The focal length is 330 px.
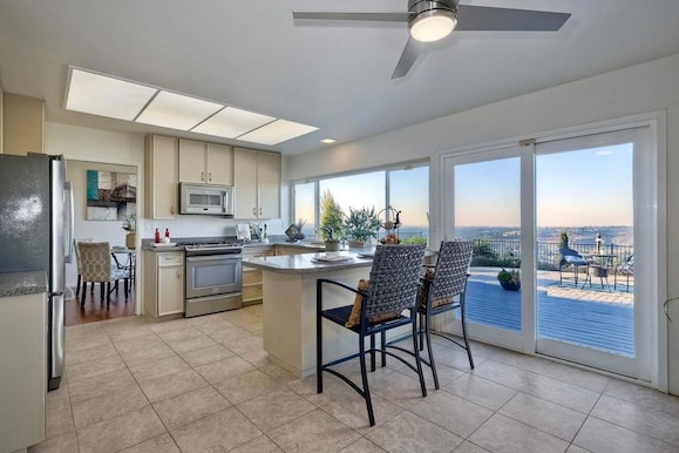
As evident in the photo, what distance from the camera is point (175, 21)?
6.28 feet

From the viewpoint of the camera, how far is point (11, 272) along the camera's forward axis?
7.35ft

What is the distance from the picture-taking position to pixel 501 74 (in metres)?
2.60

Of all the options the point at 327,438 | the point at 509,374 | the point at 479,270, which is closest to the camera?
the point at 327,438

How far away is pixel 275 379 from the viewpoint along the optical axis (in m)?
2.56

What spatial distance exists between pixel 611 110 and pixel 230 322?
4.29 metres

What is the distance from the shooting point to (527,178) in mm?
3053

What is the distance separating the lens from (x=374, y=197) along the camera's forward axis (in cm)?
471

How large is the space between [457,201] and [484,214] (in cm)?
33

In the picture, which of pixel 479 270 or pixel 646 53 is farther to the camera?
pixel 479 270

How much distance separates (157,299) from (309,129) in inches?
112

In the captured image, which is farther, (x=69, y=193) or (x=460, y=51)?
(x=69, y=193)

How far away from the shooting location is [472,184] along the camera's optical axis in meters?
3.48

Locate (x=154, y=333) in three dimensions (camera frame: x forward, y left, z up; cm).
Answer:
(367, 205, -119)

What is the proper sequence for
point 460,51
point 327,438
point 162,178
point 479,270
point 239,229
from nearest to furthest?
point 327,438 → point 460,51 → point 479,270 → point 162,178 → point 239,229

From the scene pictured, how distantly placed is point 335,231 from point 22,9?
13.3ft

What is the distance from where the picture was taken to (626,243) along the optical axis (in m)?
2.59

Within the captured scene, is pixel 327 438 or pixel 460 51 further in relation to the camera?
pixel 460 51

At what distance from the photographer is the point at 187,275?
4.28m

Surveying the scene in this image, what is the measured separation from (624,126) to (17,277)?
4.30 metres

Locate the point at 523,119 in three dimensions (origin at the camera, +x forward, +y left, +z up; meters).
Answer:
(3.03, -1.68, 0.98)

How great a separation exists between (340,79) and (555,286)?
2.60 m

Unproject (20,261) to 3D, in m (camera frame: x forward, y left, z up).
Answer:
(2.28, 2.20, -0.24)
